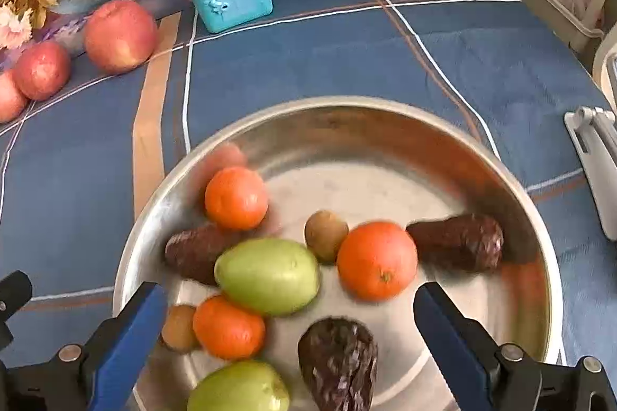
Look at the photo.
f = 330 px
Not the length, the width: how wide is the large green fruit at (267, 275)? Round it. about 5 centimeters
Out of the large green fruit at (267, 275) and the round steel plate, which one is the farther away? the round steel plate
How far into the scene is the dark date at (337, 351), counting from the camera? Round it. about 13 centimeters
